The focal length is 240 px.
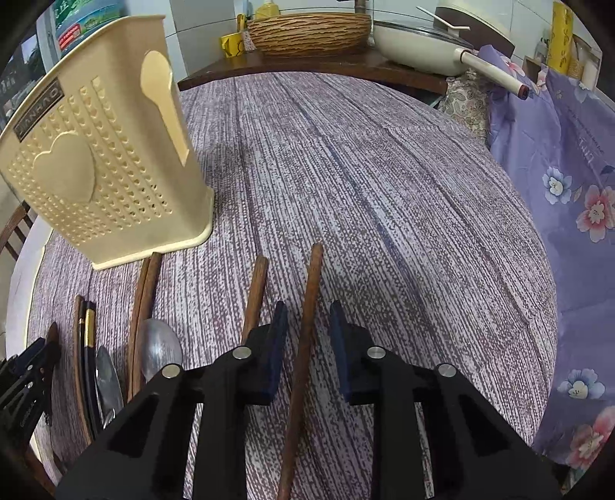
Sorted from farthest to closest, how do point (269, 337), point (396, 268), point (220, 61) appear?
point (220, 61), point (396, 268), point (269, 337)

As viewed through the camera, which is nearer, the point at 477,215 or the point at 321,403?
the point at 321,403

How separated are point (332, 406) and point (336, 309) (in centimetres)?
5.2

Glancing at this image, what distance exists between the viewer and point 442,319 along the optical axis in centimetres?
12.1

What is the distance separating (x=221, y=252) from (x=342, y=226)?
0.280 feet

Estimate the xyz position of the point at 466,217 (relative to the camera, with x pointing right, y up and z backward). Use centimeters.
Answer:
(13.0, 2.6, -16.2)

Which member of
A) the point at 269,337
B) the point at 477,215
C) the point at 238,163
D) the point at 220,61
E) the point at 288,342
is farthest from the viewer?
the point at 220,61

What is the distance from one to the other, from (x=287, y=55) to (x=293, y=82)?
274 millimetres

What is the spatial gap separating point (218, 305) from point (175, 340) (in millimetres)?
36

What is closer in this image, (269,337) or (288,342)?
(269,337)

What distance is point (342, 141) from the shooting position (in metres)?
0.221

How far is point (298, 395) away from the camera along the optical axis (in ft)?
0.339

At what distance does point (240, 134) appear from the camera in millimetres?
244

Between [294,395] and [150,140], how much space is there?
14.7 cm

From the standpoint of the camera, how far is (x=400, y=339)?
11.6 cm

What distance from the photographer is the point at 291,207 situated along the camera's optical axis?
0.572 feet

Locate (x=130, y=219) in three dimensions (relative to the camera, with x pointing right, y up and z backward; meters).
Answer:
(-0.117, 0.019, -0.123)

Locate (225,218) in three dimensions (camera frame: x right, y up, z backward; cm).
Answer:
(-6.3, 2.2, -17.1)

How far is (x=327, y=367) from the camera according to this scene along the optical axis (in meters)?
0.112

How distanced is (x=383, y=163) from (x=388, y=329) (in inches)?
5.76

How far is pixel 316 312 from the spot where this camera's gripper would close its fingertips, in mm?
4

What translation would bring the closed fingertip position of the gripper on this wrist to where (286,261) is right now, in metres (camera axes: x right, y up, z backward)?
(-0.015, 0.028, -0.020)

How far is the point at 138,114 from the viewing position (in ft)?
0.246

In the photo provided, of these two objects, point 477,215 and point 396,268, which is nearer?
point 396,268

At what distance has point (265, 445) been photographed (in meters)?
0.088

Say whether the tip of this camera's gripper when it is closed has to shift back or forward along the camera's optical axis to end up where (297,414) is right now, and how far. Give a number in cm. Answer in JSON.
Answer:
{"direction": "back", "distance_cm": 3.1}

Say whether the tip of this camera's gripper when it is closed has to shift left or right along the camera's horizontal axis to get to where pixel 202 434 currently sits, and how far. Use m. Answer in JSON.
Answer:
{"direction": "left", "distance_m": 0.026}
